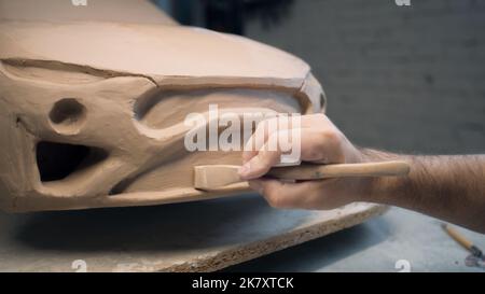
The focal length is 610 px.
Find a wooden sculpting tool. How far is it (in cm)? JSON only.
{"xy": [295, 171], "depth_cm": 55.8}
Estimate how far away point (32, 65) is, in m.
0.63
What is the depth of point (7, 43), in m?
0.65
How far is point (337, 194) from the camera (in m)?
0.58
